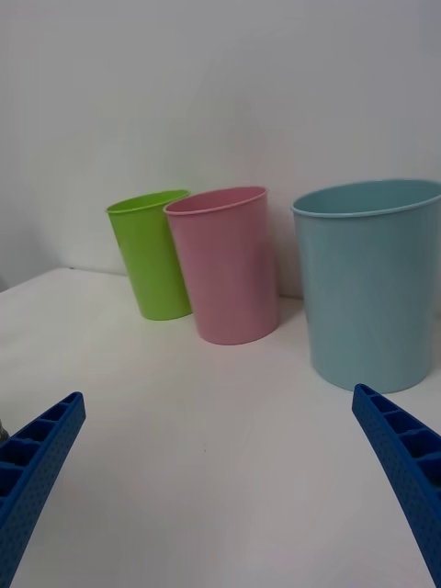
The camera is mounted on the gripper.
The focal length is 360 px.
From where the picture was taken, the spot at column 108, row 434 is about 45cm away.
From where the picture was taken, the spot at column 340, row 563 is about 27cm away.
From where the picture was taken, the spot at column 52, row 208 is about 108cm away.
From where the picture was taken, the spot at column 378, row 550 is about 28cm away.
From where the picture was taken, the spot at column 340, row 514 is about 31cm away.
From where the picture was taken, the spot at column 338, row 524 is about 30cm away.
